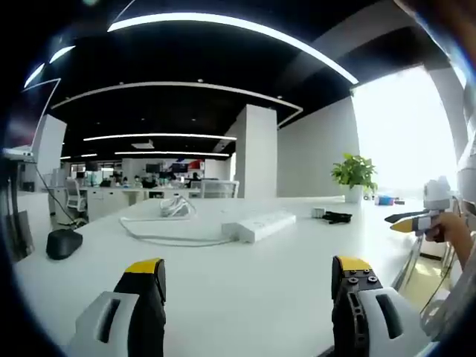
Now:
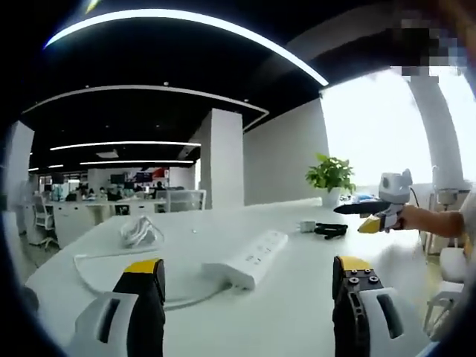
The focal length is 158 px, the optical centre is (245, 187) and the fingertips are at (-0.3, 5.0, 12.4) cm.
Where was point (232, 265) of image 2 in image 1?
[242, 223]
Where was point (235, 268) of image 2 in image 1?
[243, 225]
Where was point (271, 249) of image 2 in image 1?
[277, 221]
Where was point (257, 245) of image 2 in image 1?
[267, 217]
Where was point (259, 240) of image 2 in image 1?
[270, 215]
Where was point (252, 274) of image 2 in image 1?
[254, 231]
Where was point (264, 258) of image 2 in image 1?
[268, 225]
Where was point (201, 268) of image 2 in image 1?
[221, 229]
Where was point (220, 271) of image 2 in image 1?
[233, 228]
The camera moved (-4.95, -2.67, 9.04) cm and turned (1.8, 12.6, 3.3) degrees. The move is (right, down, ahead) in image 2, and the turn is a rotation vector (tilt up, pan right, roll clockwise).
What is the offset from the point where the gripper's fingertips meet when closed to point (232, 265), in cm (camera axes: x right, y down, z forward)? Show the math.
Same point in image 1: (242, 223)
Lens distortion: too large to triangulate
Estimated depth ≈ 20.4 cm
Right of the camera ≈ -1.9 cm
Down from the camera ≈ 11.0 cm
Offset = (right, down, depth) - fingertips = (-1.9, 11.0, 20.4) - (-0.3, 5.0, 12.4) = (-1.6, 6.0, 8.0) cm
If I closed now, would that point be between the fingertips? no
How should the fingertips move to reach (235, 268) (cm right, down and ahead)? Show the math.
Same point in image 1: (243, 225)
Lens distortion: too large to triangulate
Estimated depth ≈ 19.9 cm
Right of the camera ≈ -1.4 cm
Down from the camera ≈ 11.2 cm
Offset = (right, down, depth) - fingertips = (-1.4, 11.2, 19.9) - (-0.3, 5.0, 12.4) = (-1.1, 6.2, 7.5) cm
If I closed now, would that point be between the fingertips? no
